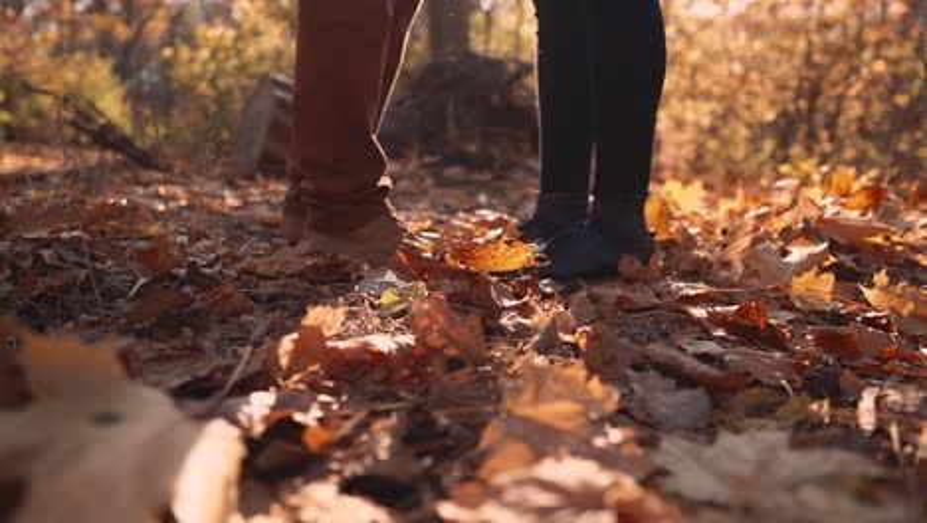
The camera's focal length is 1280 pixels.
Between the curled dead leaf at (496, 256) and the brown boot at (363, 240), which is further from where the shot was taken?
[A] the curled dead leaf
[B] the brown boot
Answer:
B
